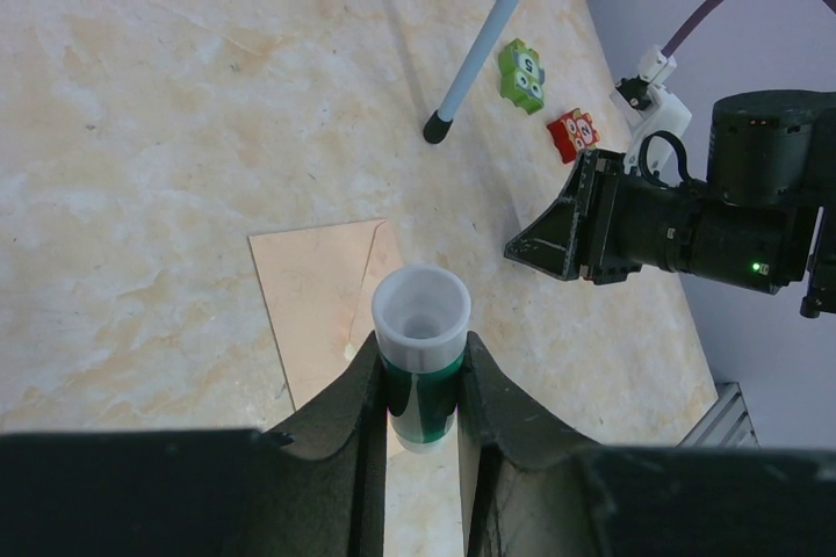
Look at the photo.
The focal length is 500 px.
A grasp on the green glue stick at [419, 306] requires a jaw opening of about 18 millimeters.
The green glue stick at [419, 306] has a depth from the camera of 113 millimeters.
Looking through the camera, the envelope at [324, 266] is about 335 millimeters away.
